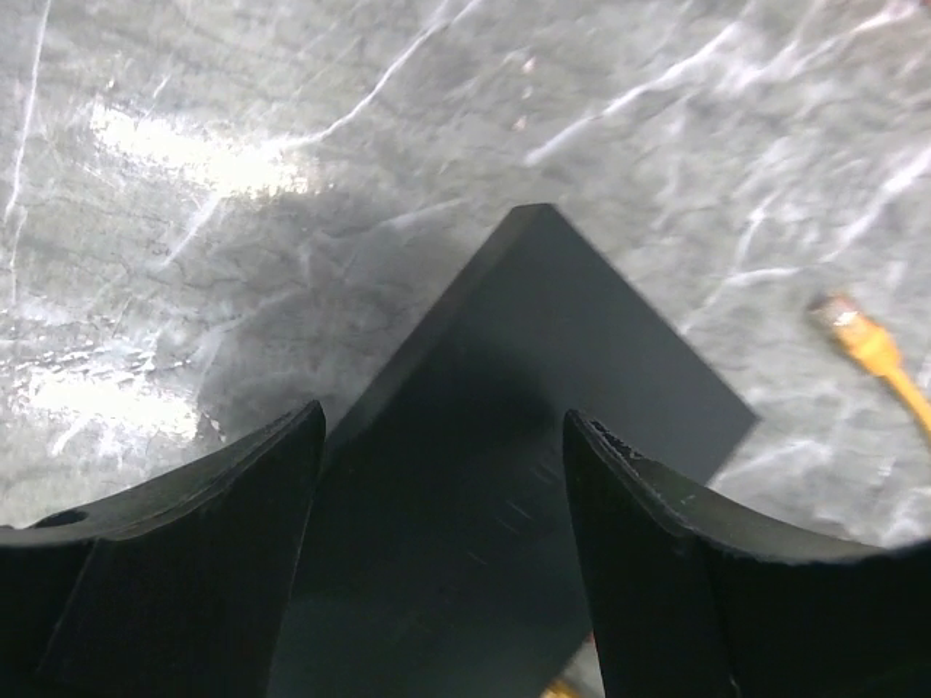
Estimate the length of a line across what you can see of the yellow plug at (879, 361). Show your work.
Actual size ≈ 1.3 cm
Edges: (869, 371), (895, 347)
Size in pixels = sqrt((895 - 869)^2 + (371 - 347)^2) = 35 px
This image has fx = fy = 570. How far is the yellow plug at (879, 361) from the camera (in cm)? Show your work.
Depth = focal length * actual size / size in pixels = 570 * 1.3 / 35 = 21.2 cm
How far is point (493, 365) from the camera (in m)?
0.152
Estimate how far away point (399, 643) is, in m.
0.157
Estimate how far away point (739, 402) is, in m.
0.174
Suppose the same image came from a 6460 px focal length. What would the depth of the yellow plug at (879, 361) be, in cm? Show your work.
Depth = focal length * actual size / size in pixels = 6460 * 1.3 / 35 = 239.9 cm
